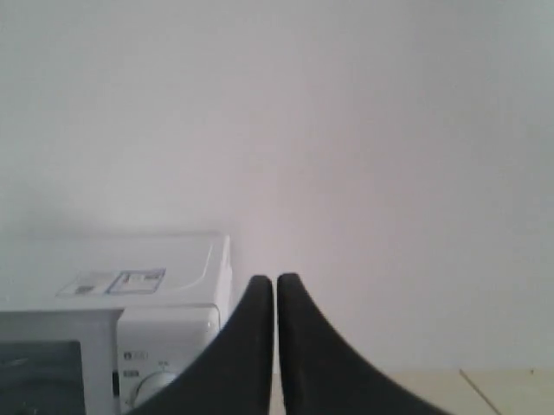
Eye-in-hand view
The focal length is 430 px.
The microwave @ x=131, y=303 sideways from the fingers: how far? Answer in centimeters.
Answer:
Left: 12.5 centimeters
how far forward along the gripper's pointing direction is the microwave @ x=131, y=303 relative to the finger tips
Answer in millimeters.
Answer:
221 millimeters
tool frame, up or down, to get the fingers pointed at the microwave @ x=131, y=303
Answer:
Down
